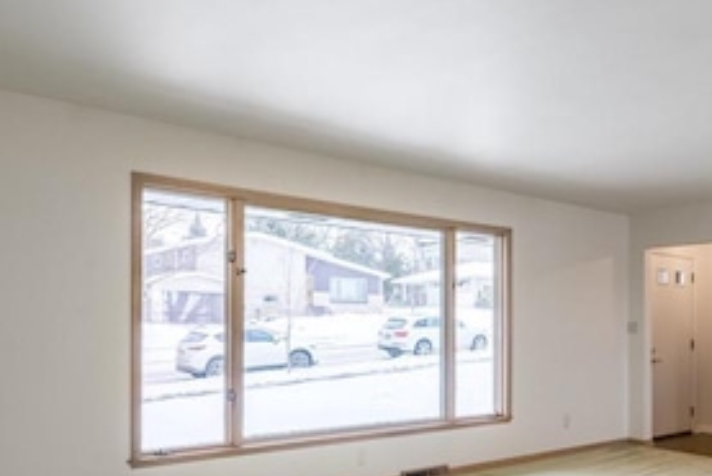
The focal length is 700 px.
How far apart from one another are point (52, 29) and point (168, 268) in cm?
179

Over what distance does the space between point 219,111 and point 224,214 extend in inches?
32.2

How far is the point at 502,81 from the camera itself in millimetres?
3844

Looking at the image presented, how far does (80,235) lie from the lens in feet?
15.2

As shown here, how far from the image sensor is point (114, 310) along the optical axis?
4670mm

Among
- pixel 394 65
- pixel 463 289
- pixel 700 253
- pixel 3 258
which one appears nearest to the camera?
pixel 394 65

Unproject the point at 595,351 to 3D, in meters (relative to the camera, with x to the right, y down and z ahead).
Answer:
(2.62, 1.23, 7.28)

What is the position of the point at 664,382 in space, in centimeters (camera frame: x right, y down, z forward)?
(368, 170, 777)

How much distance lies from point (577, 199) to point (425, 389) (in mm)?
2557

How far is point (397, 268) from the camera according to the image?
20.0 ft

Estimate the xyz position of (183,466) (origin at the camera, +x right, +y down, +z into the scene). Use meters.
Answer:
(-1.13, 1.55, 4.71)

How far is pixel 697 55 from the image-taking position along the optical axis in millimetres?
3345

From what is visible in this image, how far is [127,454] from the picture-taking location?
14.9ft

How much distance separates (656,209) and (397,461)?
162 inches

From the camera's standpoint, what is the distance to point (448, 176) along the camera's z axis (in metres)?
6.23

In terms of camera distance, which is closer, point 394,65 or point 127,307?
point 394,65

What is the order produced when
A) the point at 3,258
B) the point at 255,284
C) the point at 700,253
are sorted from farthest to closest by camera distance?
the point at 700,253 > the point at 255,284 > the point at 3,258

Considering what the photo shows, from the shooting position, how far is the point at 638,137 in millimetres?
4751

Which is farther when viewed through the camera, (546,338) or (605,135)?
(546,338)

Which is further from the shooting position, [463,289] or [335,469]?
[463,289]

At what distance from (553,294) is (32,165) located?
472cm

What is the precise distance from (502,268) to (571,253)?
1038 millimetres

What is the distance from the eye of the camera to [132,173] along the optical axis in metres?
4.87
